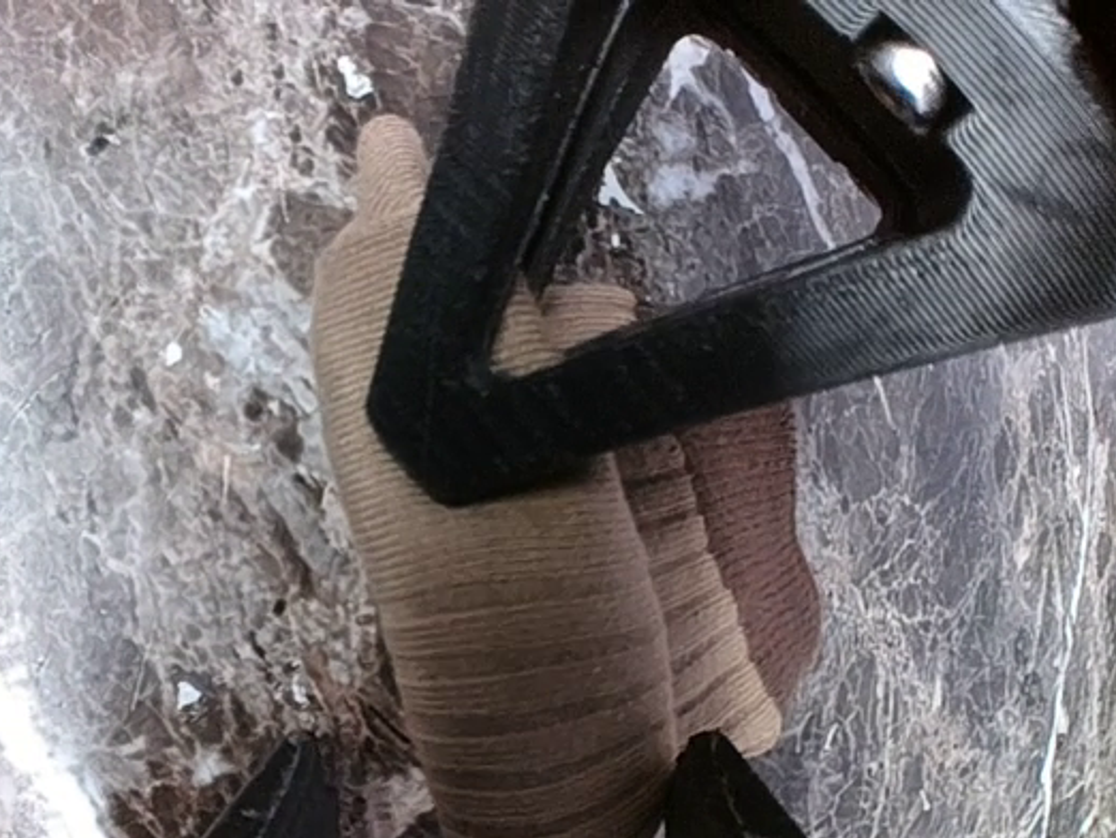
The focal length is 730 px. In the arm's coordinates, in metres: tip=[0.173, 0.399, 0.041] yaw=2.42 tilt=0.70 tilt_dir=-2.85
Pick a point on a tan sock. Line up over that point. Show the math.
Tan sock: pixel (522, 618)
Where the gripper would land: (492, 766)
Offset right in the picture ≈ 0.003 m
Offset up in the picture ≈ 0.018 m
Picture right, in the arm's axes = (cos(yaw), sin(yaw)) = (cos(2.42), sin(2.42)) = (-0.751, 0.661)
Picture up, in the arm's axes = (-sin(yaw), cos(yaw)) = (-0.661, -0.751)
Move = offset right × picture right + offset up × picture up = 0.003 × (-0.751, 0.661) + 0.018 × (-0.661, -0.751) = (-0.014, -0.012) m
New position = tip + move = (0.173, 0.399) + (-0.014, -0.012) = (0.159, 0.387) m
Length of the move = √((-0.014)² + (-0.012)²) = 0.018 m
Lined up already (within 0.02 m)? 0.018 < 0.02, so yes
